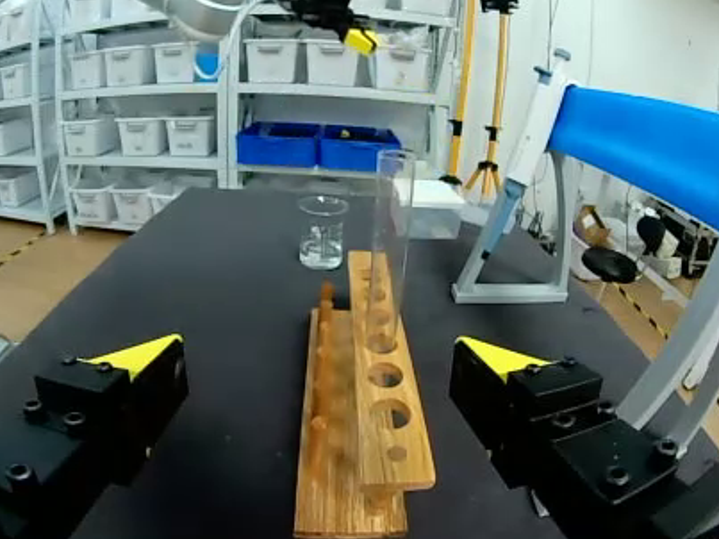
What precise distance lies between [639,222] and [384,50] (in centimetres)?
153.8

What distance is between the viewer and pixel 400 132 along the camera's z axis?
233.6 cm

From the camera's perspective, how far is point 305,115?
2262 mm

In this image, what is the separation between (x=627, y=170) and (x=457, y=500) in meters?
0.260

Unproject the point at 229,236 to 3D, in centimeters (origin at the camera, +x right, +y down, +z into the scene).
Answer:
(-20.3, -4.9, 56.4)

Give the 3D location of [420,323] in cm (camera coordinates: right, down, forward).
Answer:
(6.7, 6.0, 40.8)

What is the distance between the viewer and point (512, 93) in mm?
2221

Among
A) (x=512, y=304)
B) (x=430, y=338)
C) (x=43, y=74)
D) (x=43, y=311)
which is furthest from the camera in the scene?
(x=43, y=74)

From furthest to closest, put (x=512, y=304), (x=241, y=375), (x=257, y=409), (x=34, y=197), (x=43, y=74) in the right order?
1. (x=34, y=197)
2. (x=43, y=74)
3. (x=512, y=304)
4. (x=241, y=375)
5. (x=257, y=409)

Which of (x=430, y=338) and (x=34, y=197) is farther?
(x=34, y=197)

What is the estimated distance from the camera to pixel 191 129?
1818 mm

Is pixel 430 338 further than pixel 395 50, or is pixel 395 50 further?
pixel 395 50

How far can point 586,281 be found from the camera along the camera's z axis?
2.114m

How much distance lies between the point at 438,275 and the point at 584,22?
109.68 inches

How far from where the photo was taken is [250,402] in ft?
0.945

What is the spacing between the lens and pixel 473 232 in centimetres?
65.2

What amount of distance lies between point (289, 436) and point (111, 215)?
7.610 feet

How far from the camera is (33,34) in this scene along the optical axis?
130.3 cm

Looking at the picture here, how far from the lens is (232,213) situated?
65.3 centimetres

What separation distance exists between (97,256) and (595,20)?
3.806 m

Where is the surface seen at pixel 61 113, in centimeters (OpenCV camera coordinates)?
(-183.5, -89.9, 163.1)

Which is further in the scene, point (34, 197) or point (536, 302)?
point (34, 197)

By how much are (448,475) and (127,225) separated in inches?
91.77
